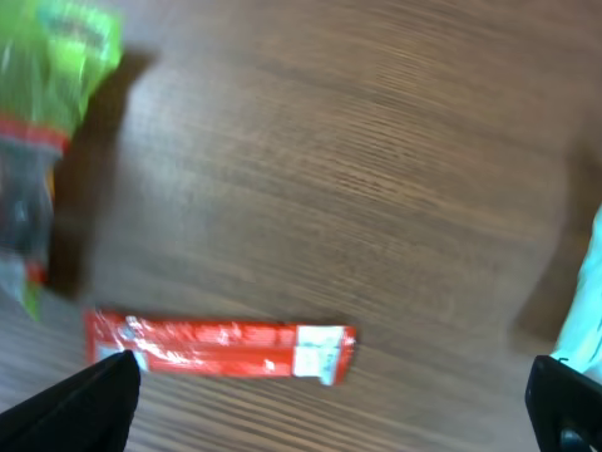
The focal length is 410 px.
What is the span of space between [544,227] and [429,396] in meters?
0.116

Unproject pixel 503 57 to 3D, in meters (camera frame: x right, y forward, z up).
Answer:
(0.118, 0.227, 0.098)

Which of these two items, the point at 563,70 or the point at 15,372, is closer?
the point at 563,70

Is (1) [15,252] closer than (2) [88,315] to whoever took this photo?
Yes

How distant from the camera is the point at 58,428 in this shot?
72mm

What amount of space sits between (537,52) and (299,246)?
0.179 metres

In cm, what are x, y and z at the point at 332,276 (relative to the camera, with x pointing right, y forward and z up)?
(1.9, 23.2, -2.9)

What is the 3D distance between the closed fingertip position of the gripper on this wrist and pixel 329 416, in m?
0.155

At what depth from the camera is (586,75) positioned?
0.728ft

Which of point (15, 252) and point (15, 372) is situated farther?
point (15, 372)

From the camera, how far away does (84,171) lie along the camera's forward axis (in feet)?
0.814

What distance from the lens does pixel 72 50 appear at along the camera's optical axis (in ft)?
0.753

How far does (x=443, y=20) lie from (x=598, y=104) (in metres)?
0.103

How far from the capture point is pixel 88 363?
245mm

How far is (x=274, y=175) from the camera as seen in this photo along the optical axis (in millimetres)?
237

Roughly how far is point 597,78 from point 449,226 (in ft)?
0.402

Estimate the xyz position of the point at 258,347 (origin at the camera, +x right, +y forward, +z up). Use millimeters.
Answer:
(-23, 235, -69)

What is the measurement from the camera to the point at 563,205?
0.725 ft

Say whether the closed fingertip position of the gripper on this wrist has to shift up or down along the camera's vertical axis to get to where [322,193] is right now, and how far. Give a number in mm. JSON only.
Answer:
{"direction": "up", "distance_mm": 53}

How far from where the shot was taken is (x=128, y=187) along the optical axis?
245 mm

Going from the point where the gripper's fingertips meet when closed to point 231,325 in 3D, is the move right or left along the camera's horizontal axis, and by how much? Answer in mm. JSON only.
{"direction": "left", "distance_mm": 46}

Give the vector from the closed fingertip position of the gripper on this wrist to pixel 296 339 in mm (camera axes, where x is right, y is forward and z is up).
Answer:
(-9, 139, -30)

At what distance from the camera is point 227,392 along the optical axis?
0.236 metres

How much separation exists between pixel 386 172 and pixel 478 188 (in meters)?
0.053

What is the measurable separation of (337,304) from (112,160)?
0.156 metres
